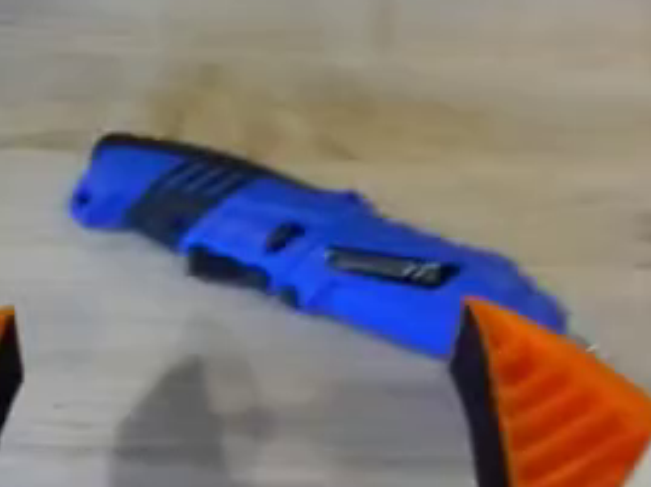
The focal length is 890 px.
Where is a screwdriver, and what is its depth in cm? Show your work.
Position in the image: (310, 258)
Edge pixels: (303, 311), (344, 192)
Apparent size = sqrt((344 - 303)**2 + (311 - 192)**2) = 126 px
Actual size ~ 5.3 cm
Distance from the camera = focal length * actual size / apparent size = 890 * 5.3 / 126 = 37.4 cm
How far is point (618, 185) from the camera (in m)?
0.393
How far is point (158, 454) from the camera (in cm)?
37.5
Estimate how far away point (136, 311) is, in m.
0.387
